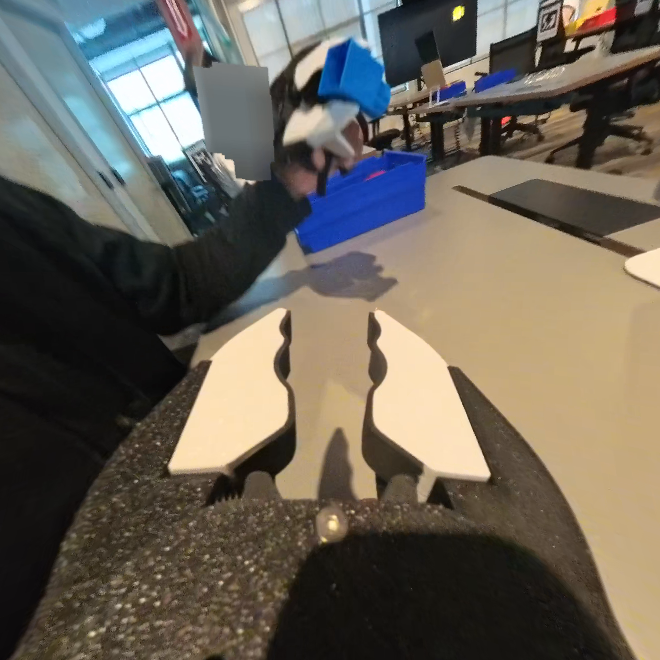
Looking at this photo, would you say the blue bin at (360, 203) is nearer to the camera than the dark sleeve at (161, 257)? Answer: No.
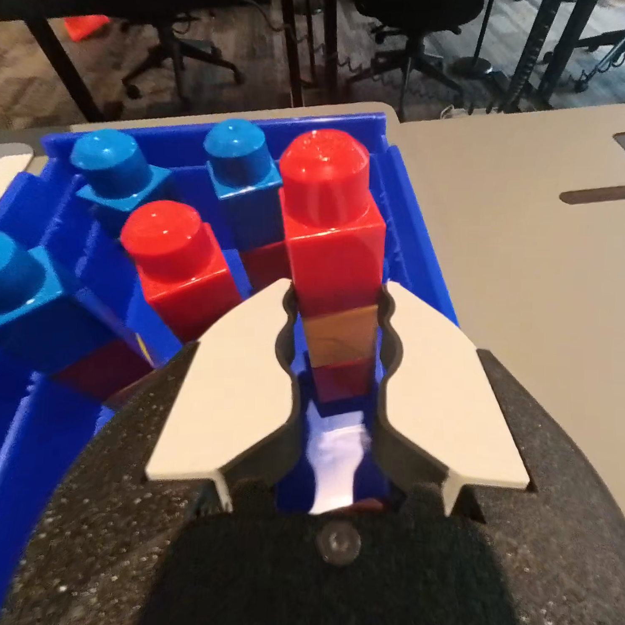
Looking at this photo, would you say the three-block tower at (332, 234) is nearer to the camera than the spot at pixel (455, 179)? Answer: Yes.
